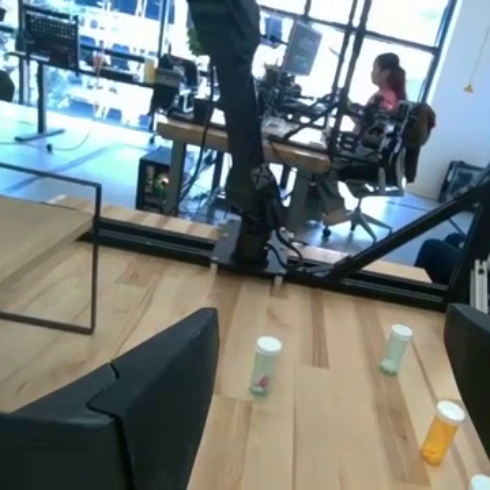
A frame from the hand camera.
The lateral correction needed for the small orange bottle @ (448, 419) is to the right.
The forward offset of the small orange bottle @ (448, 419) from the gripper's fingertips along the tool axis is 0.244 meters.
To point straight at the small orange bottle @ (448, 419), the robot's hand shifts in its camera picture down.
